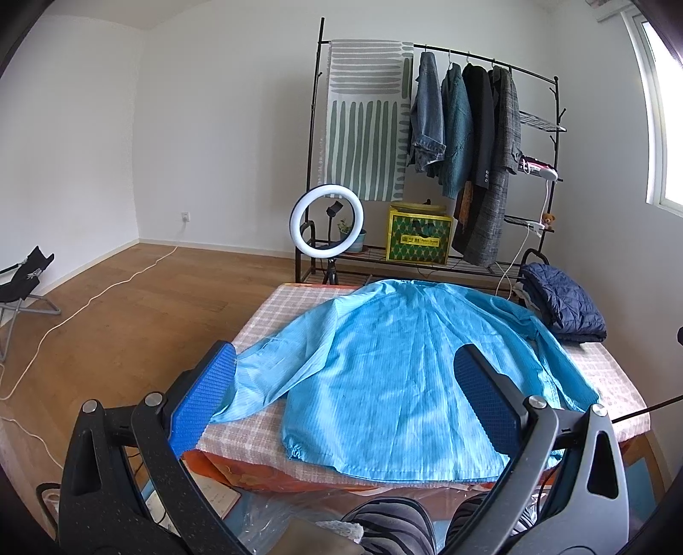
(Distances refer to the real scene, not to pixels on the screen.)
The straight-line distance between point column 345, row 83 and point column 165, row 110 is one thousand seven hundred forty-seven millimetres.
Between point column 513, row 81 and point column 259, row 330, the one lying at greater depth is point column 513, row 81.
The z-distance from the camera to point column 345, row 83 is one thousand eighty-one millimetres.
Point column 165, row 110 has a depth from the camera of one thousand six hundred eighteen millimetres.
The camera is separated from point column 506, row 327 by six hundred fifteen millimetres.
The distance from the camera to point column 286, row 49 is one thousand three hundred twenty-six millimetres.
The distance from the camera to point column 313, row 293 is eight hundred forty-one millimetres.
